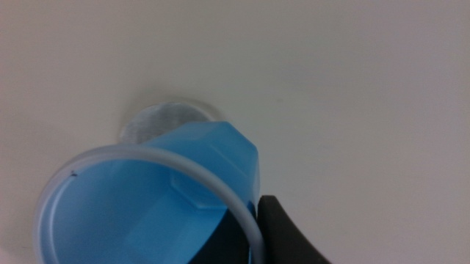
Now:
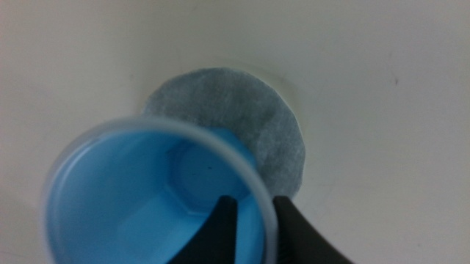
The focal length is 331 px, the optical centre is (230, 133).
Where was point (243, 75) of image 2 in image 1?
[183, 105]
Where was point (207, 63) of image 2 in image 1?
[161, 100]
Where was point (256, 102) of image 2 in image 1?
[193, 122]
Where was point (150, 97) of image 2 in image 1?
[126, 125]
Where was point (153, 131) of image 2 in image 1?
[129, 148]
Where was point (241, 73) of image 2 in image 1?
[182, 104]
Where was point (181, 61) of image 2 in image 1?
[145, 100]
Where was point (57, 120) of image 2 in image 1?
[66, 147]
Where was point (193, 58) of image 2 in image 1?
[152, 97]
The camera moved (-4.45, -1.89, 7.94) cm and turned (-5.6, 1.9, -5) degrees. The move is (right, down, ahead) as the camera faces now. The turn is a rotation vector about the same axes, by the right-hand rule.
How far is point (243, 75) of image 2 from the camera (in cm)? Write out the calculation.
In image 1: (183, 105)
Lens distortion: small
Without the rotation = (183, 105) rotated by (5.6, -1.9, 5) degrees = (175, 67)
Shift in x = 175 − 243 = -68 px
Pixels from centre = 175 − 230 = -55 px
Depth = (focal length × move right − pixels from centre × move ahead) ÷ shift = (331 × (-4.45) − (-55) × 7.94) ÷ (-68) = (-1472.95 − (-436.7)) ÷ (-68) = -1036.25 ÷ (-68) = 15.2 cm
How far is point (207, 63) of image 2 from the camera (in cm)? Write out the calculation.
In image 1: (161, 100)
Lens distortion: small
Without the rotation = (161, 100) rotated by (5.6, -1.9, 5) degrees = (153, 60)
Shift in x = 153 − 207 = -54 px
Pixels from centre = 153 − 230 = -77 px
Depth = (focal length × move right − pixels from centre × move ahead) ÷ shift = (331 × (-4.45) − (-77) × 7.94) ÷ (-54) = (-1472.95 − (-611.38)) ÷ (-54) = -861.57 ÷ (-54) = 16.0 cm
